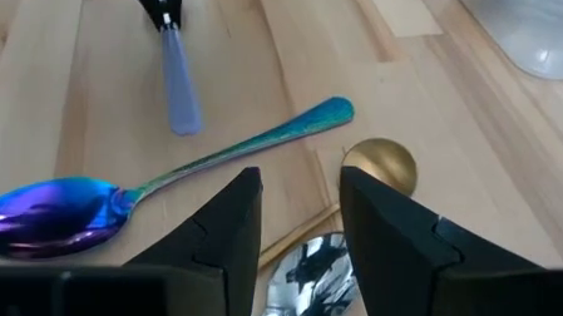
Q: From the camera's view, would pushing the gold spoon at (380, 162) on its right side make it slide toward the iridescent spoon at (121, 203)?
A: Yes.
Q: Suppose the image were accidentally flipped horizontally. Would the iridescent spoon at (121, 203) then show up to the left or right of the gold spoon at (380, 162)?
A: Right.
